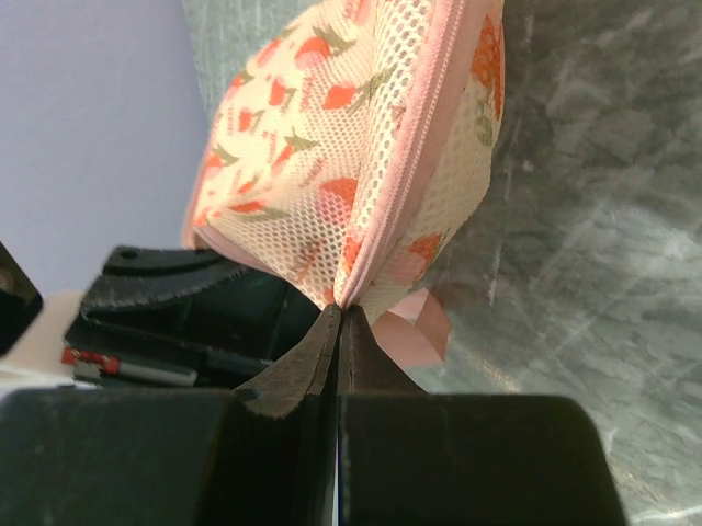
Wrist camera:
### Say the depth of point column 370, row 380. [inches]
About 3.2 inches

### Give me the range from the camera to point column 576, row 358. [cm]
About 20.1 centimeters

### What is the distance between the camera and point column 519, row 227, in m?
About 0.205 meters

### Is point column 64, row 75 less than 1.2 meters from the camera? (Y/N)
Y

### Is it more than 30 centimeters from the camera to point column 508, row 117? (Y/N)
N

